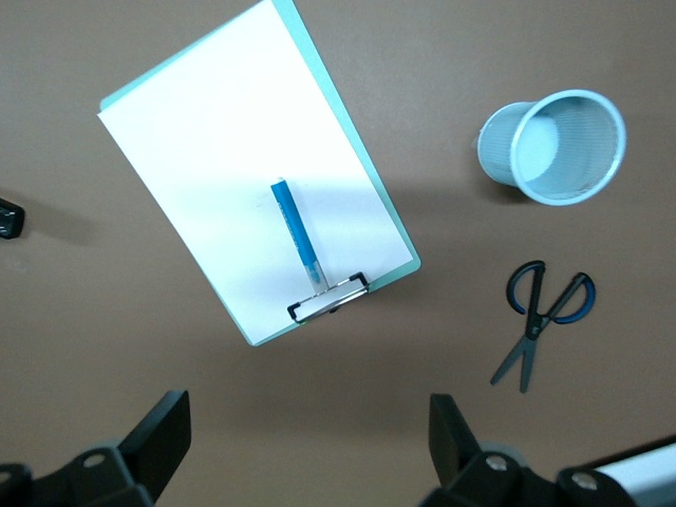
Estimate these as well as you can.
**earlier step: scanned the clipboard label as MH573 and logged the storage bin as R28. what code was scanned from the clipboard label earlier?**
the clipboard label was scanned as MH573.

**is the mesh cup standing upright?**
no, it's tipped over on its side.

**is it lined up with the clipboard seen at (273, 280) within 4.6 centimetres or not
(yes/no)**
no

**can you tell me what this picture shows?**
it shows a clipboard with white paper and a blue marker on it, a mesh cup lying on its side and a pair of scissors on a plain surface, with dark gripper fingers at the bottom edge.

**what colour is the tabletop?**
the tabletop is brown.

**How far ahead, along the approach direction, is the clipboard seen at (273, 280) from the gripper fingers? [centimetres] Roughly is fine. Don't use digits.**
thirty centimetres

